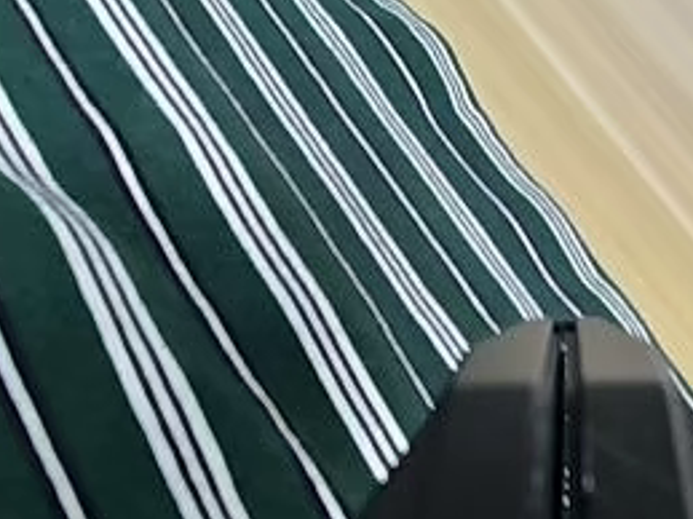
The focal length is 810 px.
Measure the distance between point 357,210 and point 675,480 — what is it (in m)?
0.17

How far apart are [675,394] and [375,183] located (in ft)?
0.58

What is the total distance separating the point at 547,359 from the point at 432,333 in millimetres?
132

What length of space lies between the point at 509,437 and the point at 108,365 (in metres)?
0.10

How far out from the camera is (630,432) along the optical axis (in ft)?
0.22

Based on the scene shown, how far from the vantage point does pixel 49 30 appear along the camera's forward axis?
21.2 centimetres

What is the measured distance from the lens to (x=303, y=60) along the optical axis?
26.3 cm

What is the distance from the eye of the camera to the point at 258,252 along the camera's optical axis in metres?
0.20

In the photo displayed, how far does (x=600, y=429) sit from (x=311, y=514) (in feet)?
0.32

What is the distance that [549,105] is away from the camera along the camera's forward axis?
1.092ft

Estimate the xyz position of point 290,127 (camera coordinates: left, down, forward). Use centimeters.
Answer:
(1.5, -3.8, 23.8)

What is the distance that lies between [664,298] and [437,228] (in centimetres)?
10.4

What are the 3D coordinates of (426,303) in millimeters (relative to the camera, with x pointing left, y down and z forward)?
(-22, 12, 218)

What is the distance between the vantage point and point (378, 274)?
217 millimetres

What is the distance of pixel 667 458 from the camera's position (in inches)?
2.51

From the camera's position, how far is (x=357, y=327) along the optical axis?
0.647ft

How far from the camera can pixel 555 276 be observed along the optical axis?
0.26 metres

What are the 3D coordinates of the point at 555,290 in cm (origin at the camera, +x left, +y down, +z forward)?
(-6.6, 1.0, 25.2)
